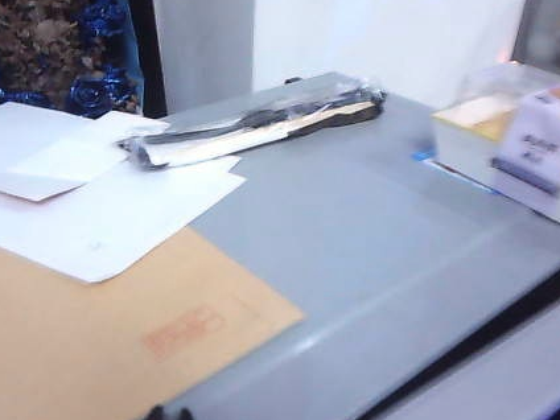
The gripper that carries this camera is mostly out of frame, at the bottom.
Q: Figure out the distance from the fingertips to the brown envelope at (45,337).
A: 18.2 cm.
